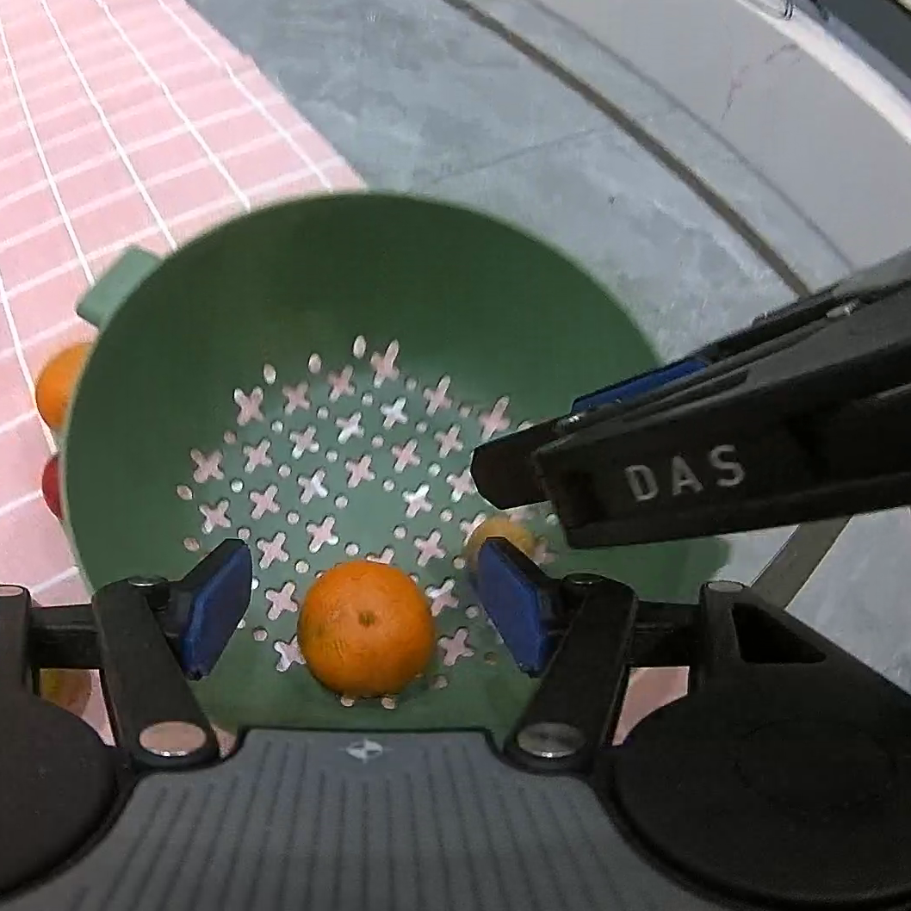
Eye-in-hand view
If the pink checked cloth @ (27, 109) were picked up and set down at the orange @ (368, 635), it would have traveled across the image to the right.
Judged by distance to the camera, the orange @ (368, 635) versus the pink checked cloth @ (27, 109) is closer.
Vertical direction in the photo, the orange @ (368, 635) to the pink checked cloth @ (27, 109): up.
